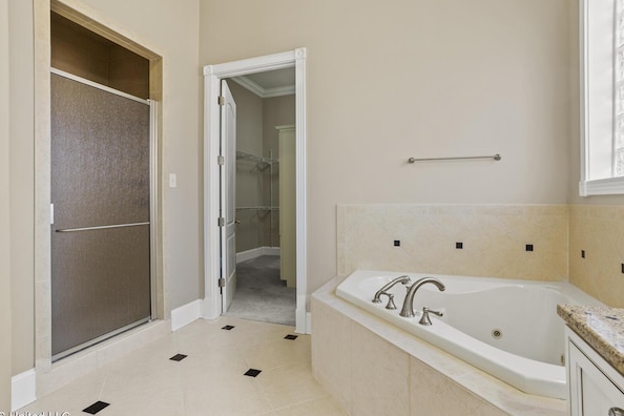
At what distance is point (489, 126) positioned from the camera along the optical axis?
2.26 meters

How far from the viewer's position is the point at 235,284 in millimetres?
3936

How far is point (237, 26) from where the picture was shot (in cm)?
291

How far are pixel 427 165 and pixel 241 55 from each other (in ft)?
6.08

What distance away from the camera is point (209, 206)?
294cm

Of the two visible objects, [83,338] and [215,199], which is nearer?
[83,338]

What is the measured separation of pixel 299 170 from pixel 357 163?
0.47m

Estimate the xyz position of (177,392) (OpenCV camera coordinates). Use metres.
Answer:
(-0.74, 1.01, 1.79)

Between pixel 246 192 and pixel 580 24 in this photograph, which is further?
pixel 246 192

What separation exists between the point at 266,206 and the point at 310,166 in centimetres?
376

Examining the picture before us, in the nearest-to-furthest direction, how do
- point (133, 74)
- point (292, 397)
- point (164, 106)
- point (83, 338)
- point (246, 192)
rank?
point (292, 397) → point (83, 338) → point (164, 106) → point (133, 74) → point (246, 192)

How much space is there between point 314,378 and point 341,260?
918mm

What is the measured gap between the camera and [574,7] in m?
2.02

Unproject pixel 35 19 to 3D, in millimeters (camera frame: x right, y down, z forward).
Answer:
(-1449, -987, 1740)

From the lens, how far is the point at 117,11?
2220 millimetres

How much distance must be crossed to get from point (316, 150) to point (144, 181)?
4.48 feet

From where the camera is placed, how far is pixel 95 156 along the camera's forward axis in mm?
2187

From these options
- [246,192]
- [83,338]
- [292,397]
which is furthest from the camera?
[246,192]

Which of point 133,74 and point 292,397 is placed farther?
point 133,74

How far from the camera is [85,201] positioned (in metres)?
2.12

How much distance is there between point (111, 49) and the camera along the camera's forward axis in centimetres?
339

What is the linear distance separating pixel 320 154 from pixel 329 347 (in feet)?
4.79

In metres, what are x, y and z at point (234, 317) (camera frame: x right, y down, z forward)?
(-0.70, 1.00, 2.97)
